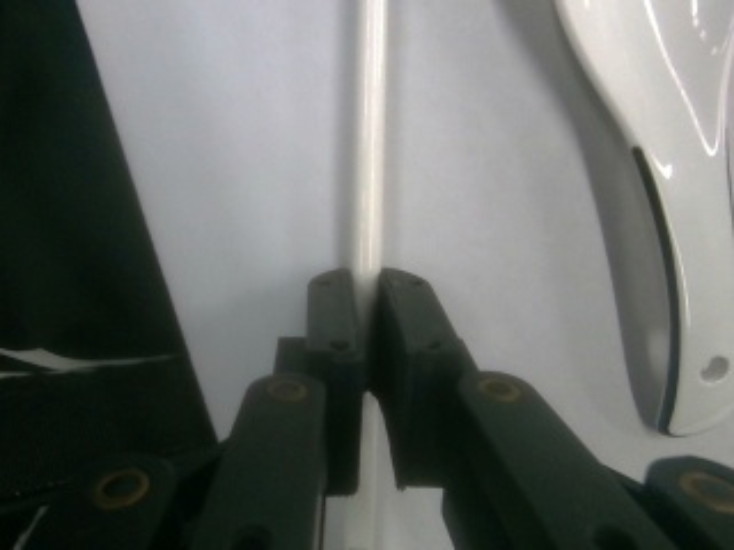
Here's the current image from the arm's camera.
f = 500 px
Q: Which is further into the scene, pixel (30, 72) or pixel (290, 161)? Tell me briefly.
A: For pixel (30, 72) versus pixel (290, 161), the deeper object is pixel (30, 72).
Q: How big is the depth gap between pixel (51, 354) and pixel (569, 363)? Tell me briefly.
A: The front-to-back separation from pixel (569, 363) back to pixel (51, 354) is 4.2 centimetres.
Q: If I'm looking through this camera, how far away is pixel (583, 308)? Tell me briefly.
A: Measured from the camera, pixel (583, 308) is 11.9 centimetres away.
